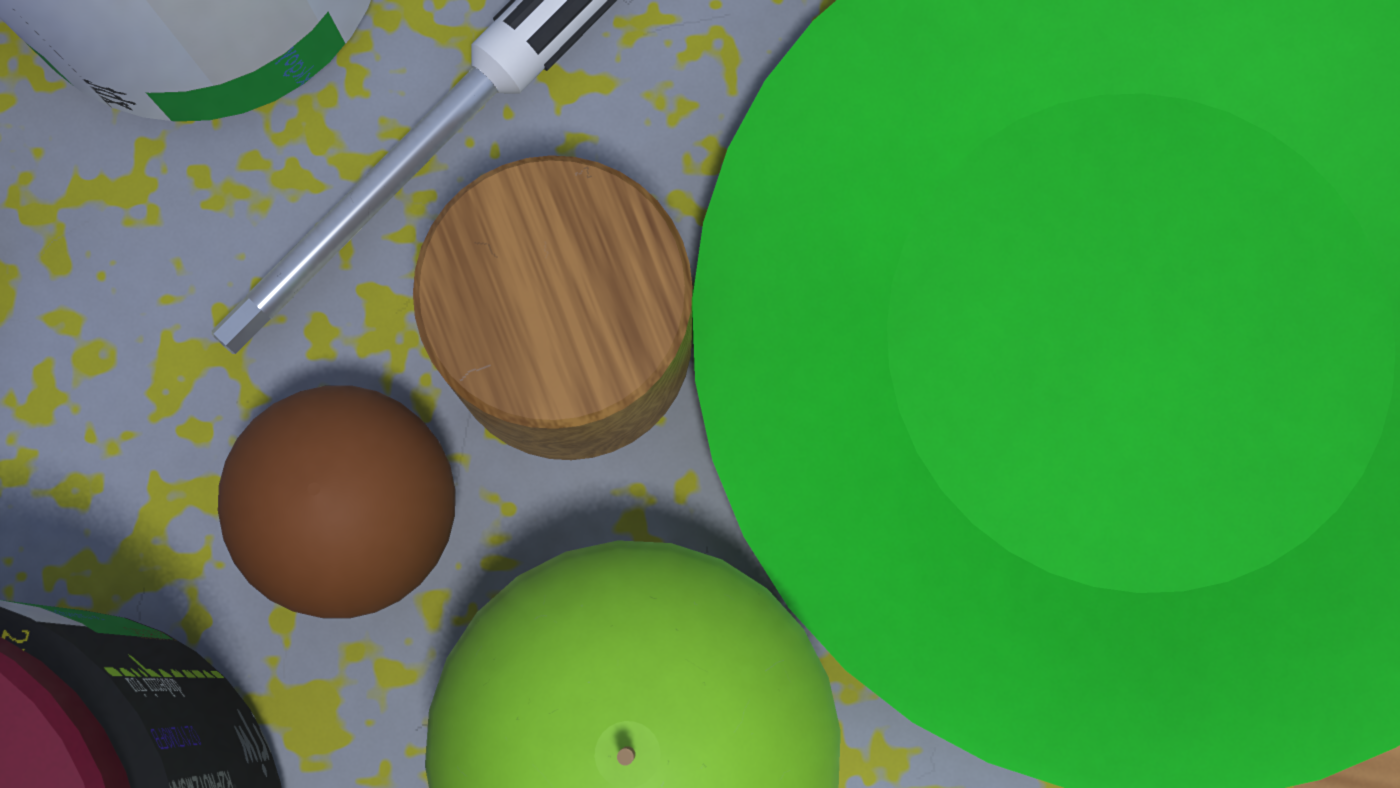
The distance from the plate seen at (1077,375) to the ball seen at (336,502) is 14.5 cm.
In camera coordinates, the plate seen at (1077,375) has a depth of 35.3 cm.
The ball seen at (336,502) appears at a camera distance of 31.0 cm.
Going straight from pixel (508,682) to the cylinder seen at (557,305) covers 6.6 cm.
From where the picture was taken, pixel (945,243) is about 35.7 cm away.
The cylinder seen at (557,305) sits 31.1 cm from the camera.
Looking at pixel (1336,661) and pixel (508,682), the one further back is pixel (1336,661).
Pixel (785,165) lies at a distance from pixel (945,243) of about 3.6 cm.
